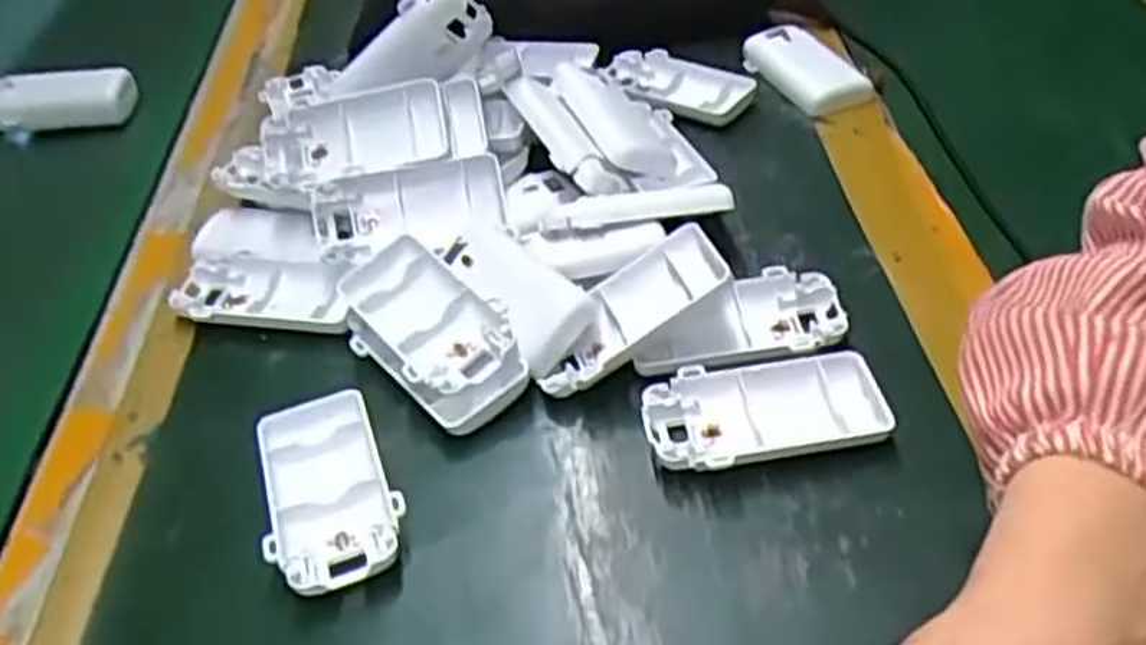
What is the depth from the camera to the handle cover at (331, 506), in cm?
39.1
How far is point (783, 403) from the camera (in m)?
0.386
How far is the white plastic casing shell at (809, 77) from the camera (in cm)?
59.6
